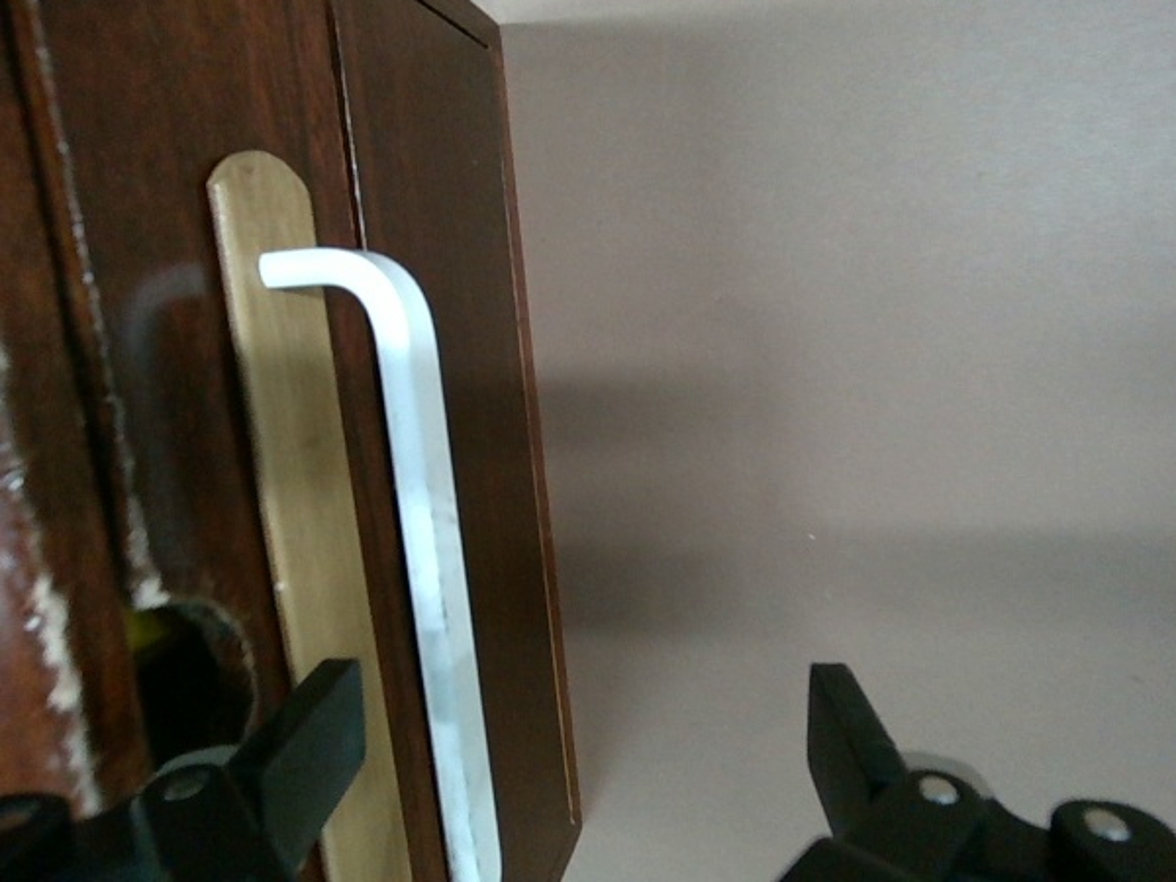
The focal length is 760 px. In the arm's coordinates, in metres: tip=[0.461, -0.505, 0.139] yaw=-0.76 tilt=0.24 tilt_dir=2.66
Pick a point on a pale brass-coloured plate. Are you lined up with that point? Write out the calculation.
Pale brass-coloured plate: pixel (293, 430)
Where the gripper would land: (693, 517)
Error right in the picture ≈ -0.058 m
Error up in the picture ≈ 0.062 m
Picture right, in the arm's axes = (cos(yaw), sin(yaw)) = (cos(-0.76), sin(-0.76)) = (0.725, -0.689)
Picture up, in the arm's axes = (-sin(yaw), cos(yaw)) = (0.689, 0.725)
Move = error right · picture right + error up · picture up = -0.058 · (0.725, -0.689) + 0.062 · (0.689, 0.725) = (0.001, 0.085) m
New position = tip + move = (0.461, -0.505) + (0.001, 0.085) = (0.462, -0.420) m
Distance to move = √(0.001² + 0.085²) = 0.085 m
Lined up (within 0.02 m)? 0.085 ≥ 0.02, so no
